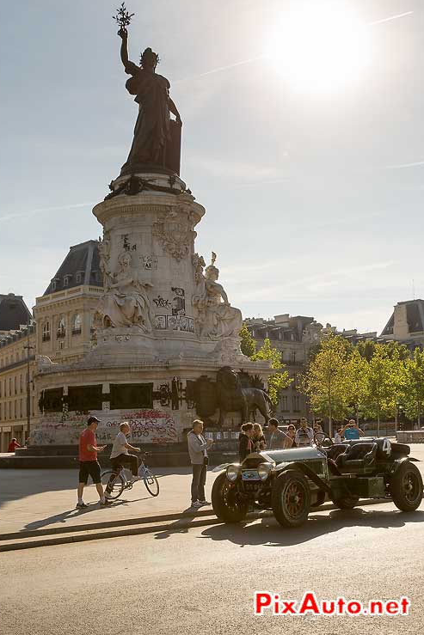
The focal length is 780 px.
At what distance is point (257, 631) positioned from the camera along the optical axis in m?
6.69

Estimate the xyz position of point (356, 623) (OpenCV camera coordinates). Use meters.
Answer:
(1.24, 2.63, 6.69)

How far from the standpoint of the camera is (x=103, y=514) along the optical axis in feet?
48.0

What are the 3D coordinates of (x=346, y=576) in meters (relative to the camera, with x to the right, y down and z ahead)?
(1.48, 2.86, 8.61)

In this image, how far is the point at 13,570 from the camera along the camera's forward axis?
980cm

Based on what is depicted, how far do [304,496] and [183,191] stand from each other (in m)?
24.3

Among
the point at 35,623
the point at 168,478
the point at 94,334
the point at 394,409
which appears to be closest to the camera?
the point at 35,623

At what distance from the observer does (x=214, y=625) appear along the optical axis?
687 centimetres

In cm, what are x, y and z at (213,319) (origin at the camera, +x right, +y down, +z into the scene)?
(8, 8, 3622)

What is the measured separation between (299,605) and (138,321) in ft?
84.3

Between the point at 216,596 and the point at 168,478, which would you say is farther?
the point at 168,478

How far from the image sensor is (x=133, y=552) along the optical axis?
11062mm

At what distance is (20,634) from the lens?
6389mm

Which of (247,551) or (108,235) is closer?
(247,551)

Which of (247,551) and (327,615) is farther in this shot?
(247,551)

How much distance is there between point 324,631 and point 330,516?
8.12 meters

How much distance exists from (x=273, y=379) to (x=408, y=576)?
59727 millimetres

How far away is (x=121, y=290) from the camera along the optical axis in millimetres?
33173

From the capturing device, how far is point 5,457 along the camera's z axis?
25467 millimetres

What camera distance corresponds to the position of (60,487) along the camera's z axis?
776 inches

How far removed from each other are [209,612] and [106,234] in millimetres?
29114

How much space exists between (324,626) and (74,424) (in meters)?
25.1

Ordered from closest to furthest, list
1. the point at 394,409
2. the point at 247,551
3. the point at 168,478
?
the point at 247,551 → the point at 168,478 → the point at 394,409
